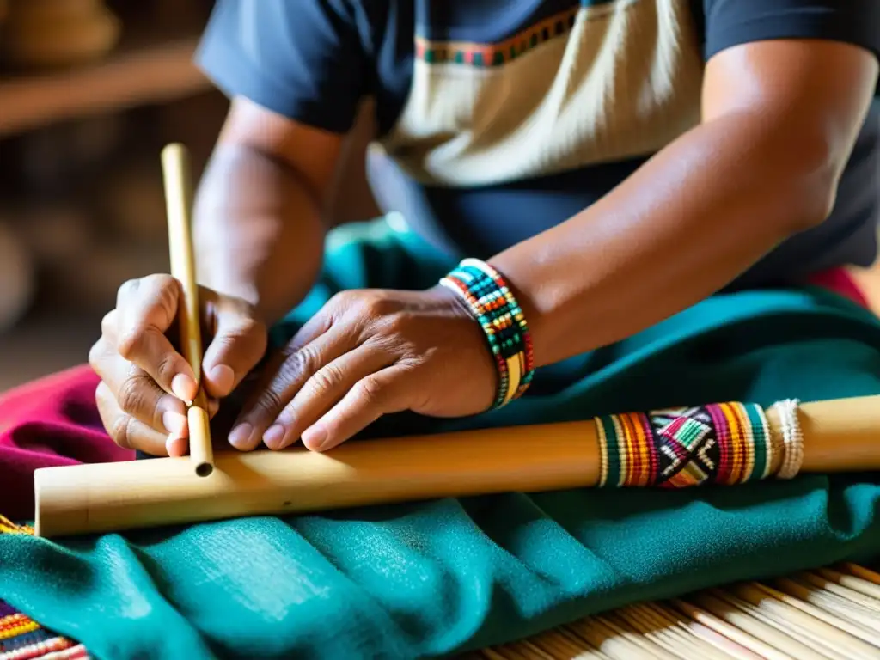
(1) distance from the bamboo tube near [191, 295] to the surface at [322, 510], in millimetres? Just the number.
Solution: 159
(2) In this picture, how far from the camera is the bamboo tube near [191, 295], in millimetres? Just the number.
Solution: 953
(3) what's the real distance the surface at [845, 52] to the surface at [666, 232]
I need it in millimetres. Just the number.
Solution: 152
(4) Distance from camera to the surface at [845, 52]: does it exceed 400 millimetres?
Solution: Yep.
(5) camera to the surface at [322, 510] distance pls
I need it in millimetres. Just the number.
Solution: 888
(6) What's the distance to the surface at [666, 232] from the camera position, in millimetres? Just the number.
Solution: 938
